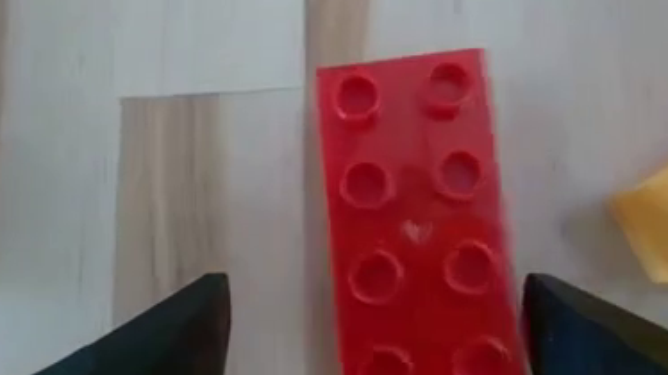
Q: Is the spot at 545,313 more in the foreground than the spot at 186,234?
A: Yep
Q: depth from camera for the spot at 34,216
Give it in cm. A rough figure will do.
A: 12 centimeters
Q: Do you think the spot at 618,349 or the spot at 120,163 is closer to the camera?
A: The spot at 618,349
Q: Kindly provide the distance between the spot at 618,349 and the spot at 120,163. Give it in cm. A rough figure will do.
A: 10 centimeters
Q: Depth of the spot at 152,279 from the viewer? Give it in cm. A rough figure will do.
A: 12 centimeters
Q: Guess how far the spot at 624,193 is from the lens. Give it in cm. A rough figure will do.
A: 11 centimeters
